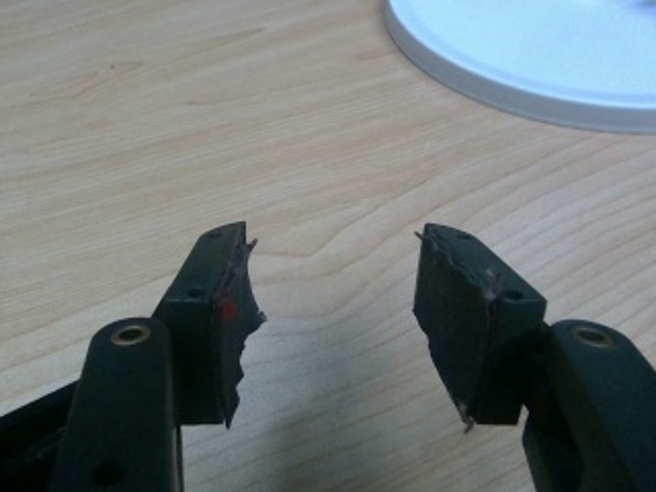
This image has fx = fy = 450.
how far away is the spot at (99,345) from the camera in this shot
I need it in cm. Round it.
7

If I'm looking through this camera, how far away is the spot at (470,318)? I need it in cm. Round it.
8

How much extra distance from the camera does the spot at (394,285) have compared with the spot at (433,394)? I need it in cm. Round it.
2

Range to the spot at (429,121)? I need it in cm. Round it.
20

